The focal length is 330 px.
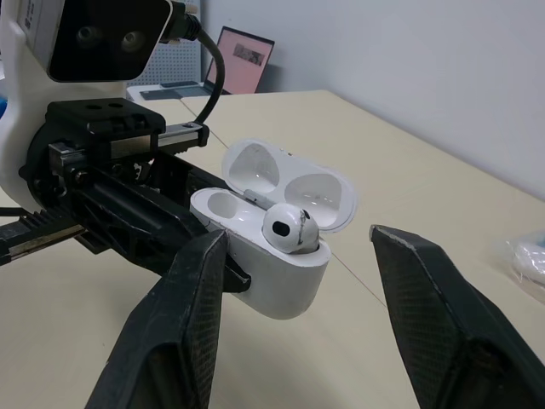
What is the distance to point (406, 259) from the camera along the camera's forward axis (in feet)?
0.258

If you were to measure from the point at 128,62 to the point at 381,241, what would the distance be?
123 millimetres

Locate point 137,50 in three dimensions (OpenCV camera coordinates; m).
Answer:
(-0.056, -0.064, 0.134)

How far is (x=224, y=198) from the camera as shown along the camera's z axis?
0.120 meters

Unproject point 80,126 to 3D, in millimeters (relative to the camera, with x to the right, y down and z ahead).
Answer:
(-72, -30, 122)

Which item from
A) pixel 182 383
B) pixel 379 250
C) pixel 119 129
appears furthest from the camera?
pixel 119 129

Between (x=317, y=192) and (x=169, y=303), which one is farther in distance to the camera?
(x=317, y=192)

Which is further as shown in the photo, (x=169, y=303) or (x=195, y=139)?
(x=195, y=139)

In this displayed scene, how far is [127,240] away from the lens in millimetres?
111

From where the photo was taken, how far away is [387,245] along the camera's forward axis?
0.092m

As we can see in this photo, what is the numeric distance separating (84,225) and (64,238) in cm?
2.4

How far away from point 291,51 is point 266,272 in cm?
97.6

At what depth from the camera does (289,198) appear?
116 mm

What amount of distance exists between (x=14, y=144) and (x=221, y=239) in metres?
0.104

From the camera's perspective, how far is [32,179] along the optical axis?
0.435ft

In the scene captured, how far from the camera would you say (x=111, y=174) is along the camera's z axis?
0.129m

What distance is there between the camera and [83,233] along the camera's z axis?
14.8 cm

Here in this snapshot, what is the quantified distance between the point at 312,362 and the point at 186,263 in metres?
0.203

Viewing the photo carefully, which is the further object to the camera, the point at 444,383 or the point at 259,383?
the point at 259,383

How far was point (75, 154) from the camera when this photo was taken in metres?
0.120

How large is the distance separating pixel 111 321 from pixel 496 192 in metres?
0.548

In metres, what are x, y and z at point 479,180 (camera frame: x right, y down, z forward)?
(0.339, -0.045, 0.540)

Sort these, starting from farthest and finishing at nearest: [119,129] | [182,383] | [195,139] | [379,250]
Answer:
[195,139], [119,129], [379,250], [182,383]
